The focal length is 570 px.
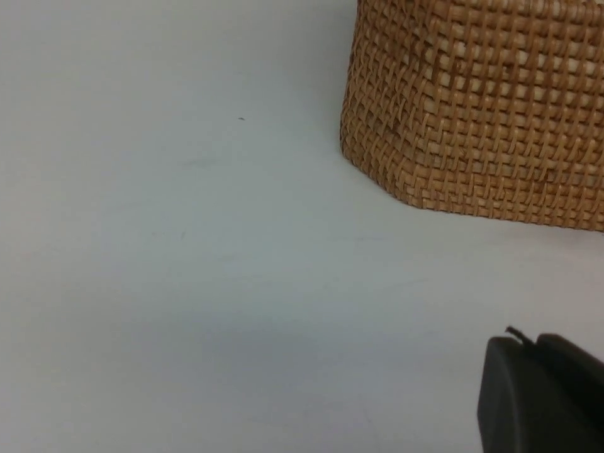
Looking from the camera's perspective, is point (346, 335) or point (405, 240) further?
point (405, 240)

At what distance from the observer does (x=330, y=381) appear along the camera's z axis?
223 mm

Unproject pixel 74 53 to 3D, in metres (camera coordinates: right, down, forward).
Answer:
(-0.151, -0.115, 0.382)

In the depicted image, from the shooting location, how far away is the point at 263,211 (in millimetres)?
289

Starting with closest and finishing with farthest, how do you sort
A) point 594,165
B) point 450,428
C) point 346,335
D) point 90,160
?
point 450,428, point 346,335, point 594,165, point 90,160

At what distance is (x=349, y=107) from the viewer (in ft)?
1.020

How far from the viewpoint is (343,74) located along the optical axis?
1.286 feet

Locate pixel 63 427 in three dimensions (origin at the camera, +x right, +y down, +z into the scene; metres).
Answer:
(-0.084, 0.071, 0.201)

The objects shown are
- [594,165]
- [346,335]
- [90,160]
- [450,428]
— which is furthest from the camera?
[90,160]

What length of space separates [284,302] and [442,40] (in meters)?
0.131

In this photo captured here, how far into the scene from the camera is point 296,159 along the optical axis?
32.1cm

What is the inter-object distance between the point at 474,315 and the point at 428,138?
85 mm

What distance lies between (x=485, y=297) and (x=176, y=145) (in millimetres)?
183

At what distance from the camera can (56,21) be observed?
0.410 meters

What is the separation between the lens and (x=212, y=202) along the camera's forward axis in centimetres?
29.0

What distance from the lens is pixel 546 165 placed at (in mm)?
276

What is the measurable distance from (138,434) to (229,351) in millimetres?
46

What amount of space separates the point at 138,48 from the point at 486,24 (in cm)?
24.8

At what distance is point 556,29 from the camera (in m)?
0.233

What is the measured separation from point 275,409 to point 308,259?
77mm

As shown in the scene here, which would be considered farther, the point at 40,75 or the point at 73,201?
the point at 40,75

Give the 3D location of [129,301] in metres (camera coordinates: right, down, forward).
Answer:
(-0.073, 0.032, 0.242)

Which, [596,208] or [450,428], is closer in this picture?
[450,428]
